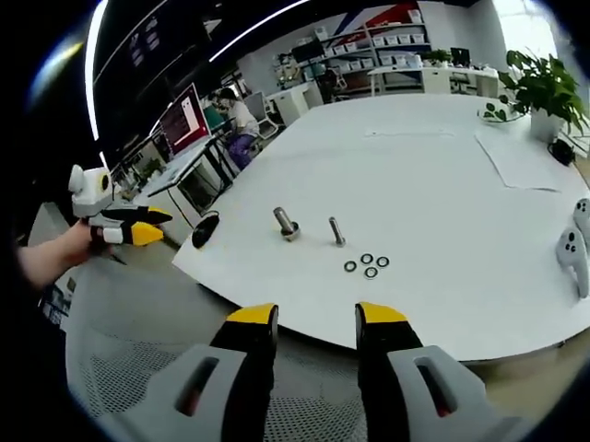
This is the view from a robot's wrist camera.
> What's the depth of pixel column 431, row 289 in this frame?
0.206 meters
> Which is closer to the camera if you compare the washers seen at column 371, row 273 and the table seen at column 442, row 175?
the washers
> Distance from the washers seen at column 371, row 273 to the table seen at column 442, row 175?
0.268 meters
